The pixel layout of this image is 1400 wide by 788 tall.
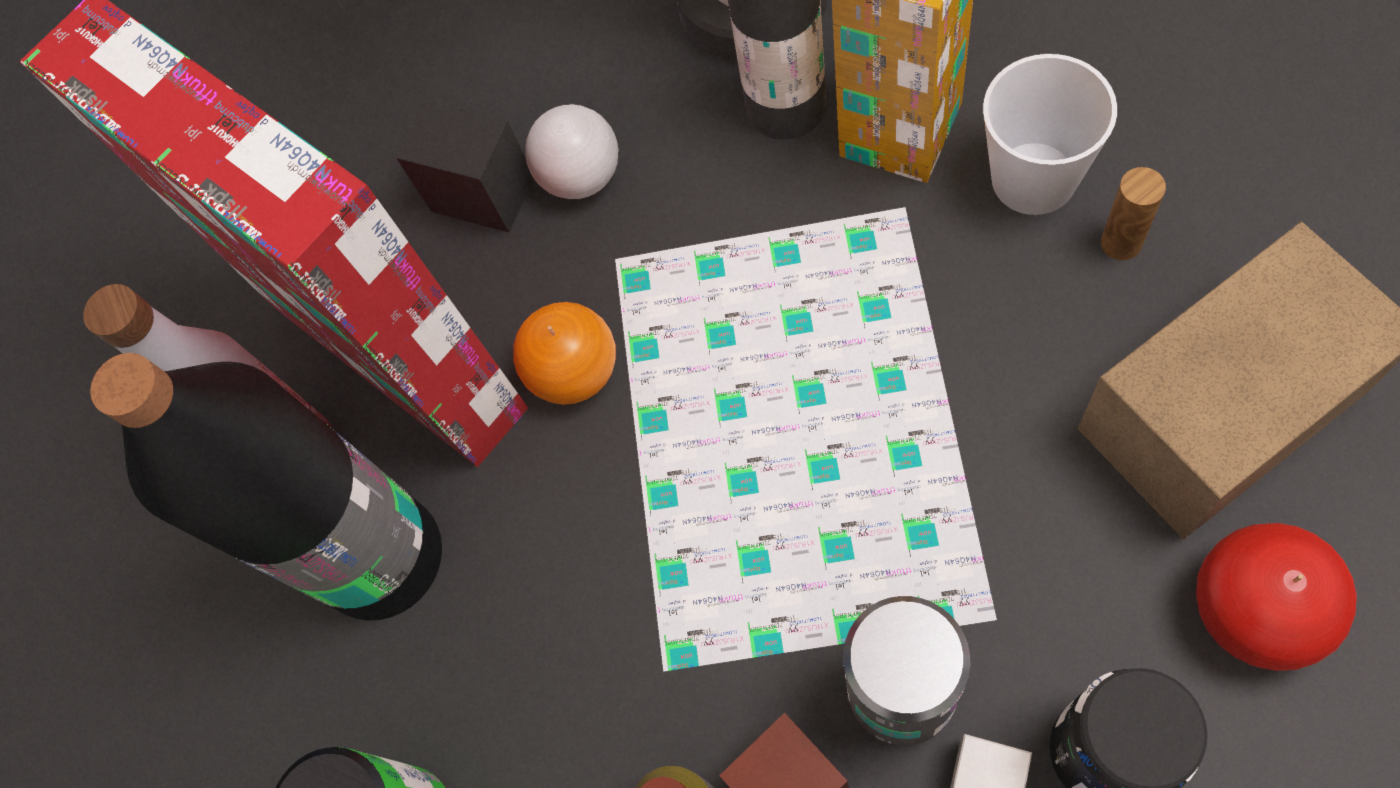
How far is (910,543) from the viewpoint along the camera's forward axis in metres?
0.799

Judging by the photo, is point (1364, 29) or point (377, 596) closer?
point (377, 596)

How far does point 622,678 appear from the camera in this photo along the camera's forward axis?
2.596ft

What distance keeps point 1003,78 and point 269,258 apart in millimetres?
480

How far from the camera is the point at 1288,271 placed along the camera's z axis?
29.01 inches

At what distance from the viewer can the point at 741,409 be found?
84.7 centimetres

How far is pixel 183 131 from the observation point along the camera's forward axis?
2.025 feet

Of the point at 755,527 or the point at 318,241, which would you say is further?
the point at 755,527

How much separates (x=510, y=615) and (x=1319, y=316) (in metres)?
0.526

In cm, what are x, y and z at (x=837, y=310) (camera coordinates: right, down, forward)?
(9.5, -5.8, 86.5)

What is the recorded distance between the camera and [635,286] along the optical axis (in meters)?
0.892

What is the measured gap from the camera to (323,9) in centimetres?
102.3

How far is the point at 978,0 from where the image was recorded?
943 mm

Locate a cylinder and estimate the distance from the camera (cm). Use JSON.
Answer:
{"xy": [1132, 213], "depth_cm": 79.4}

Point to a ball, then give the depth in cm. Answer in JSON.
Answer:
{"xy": [571, 151], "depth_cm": 86.8}

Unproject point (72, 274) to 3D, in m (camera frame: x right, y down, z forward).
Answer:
(-0.481, -0.092, 0.959)

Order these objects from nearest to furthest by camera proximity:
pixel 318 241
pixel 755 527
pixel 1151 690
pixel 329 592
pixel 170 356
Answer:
pixel 318 241, pixel 1151 690, pixel 170 356, pixel 329 592, pixel 755 527

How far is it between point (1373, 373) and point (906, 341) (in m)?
0.280

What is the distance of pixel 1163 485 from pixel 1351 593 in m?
0.115
